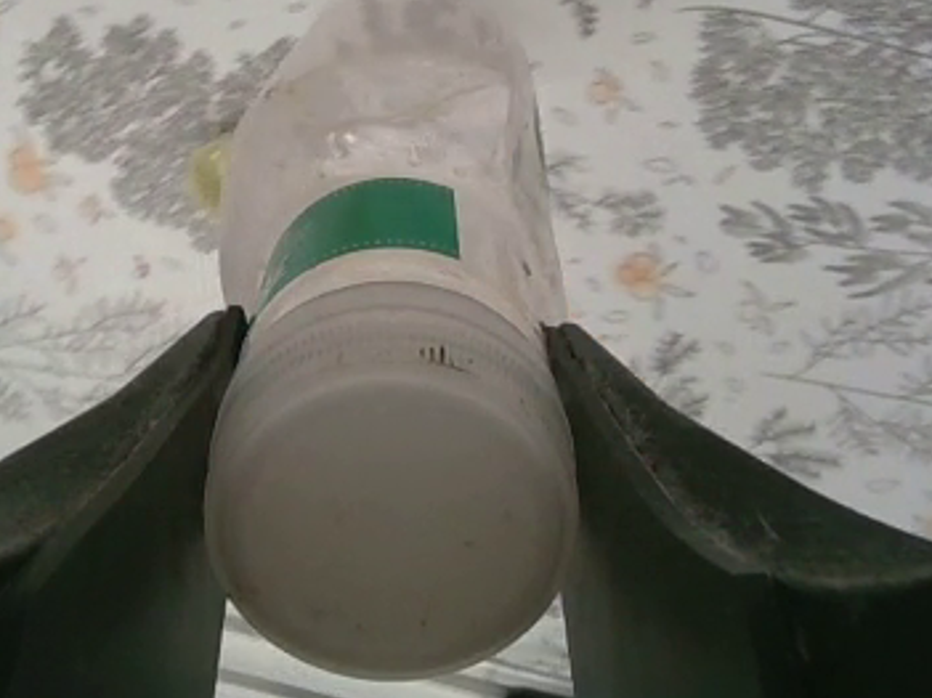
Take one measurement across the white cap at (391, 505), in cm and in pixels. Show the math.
Physical size ≈ 4.5 cm
Endpoints: (391, 282), (391, 678)
Size in the image = 678 - 282 = 396 px
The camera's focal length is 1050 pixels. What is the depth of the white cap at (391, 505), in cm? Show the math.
Distance from the camera = focal length × physical size / size in the image = 1050 × 4.5 / 396 = 11.9 cm
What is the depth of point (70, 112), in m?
0.363
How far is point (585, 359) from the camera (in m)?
0.124
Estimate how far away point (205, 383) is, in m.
0.115
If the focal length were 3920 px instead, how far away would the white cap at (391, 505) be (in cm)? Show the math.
Distance from the camera = focal length × physical size / size in the image = 3920 × 4.5 / 396 = 44.5 cm
